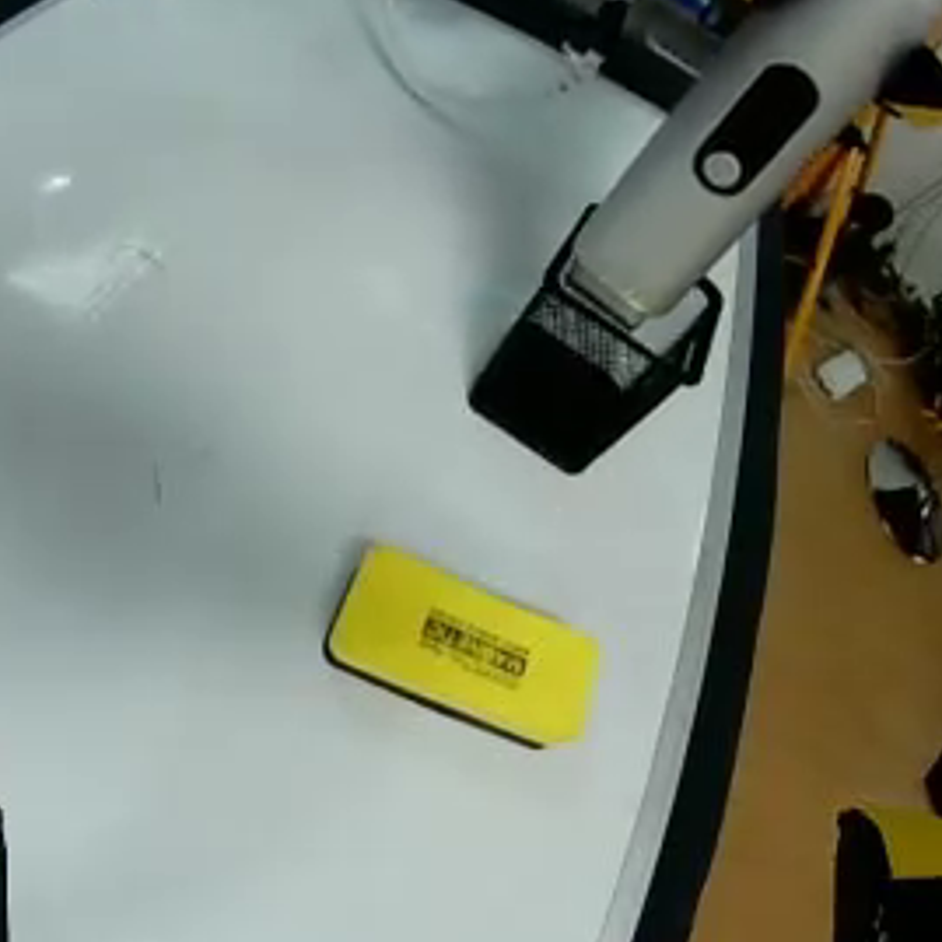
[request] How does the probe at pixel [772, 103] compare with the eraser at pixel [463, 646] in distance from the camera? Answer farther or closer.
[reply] closer
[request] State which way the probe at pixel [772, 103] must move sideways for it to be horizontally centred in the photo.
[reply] left
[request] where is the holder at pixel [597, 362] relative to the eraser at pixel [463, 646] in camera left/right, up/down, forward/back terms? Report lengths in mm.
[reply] 62 to the right, 120 up and 32 forward
